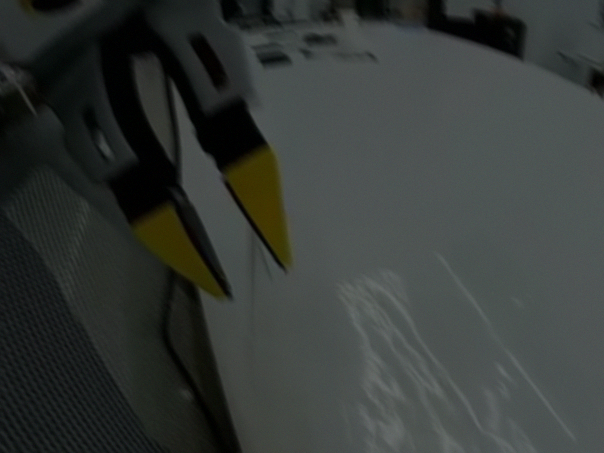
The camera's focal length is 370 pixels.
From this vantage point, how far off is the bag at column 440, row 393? 7.2 inches
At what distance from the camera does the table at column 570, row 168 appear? 15.8 inches
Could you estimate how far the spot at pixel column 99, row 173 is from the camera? 5.1 inches
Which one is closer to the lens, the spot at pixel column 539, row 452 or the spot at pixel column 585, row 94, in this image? The spot at pixel column 539, row 452
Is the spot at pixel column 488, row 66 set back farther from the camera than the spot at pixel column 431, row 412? Yes
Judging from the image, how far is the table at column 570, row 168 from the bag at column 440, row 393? 16.0 inches
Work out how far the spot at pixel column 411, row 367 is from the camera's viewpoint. 7.8 inches
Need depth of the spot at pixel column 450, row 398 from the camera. 7.0 inches
